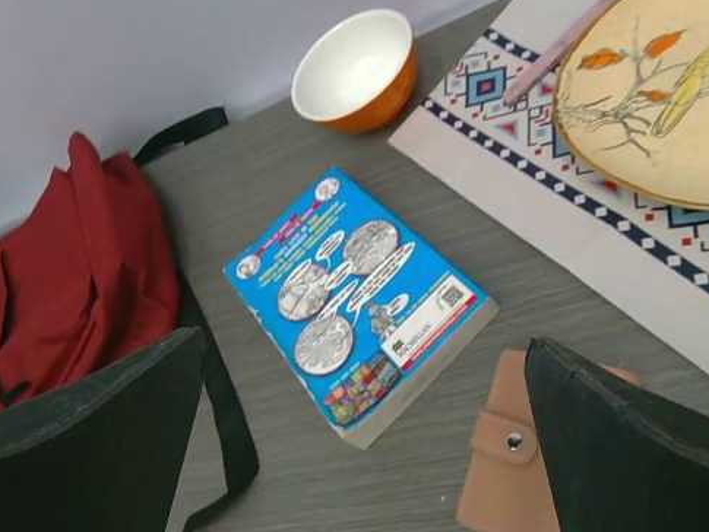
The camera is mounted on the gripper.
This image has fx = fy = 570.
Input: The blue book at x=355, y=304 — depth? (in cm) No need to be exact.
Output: 40 cm
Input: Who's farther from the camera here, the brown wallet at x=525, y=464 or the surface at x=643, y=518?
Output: the brown wallet at x=525, y=464
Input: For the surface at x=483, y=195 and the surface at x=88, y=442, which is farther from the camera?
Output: the surface at x=483, y=195
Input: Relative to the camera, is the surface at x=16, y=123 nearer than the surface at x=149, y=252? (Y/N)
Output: N
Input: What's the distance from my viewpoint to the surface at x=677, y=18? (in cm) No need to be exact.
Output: 38 cm
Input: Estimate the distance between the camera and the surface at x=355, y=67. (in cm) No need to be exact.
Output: 51 cm
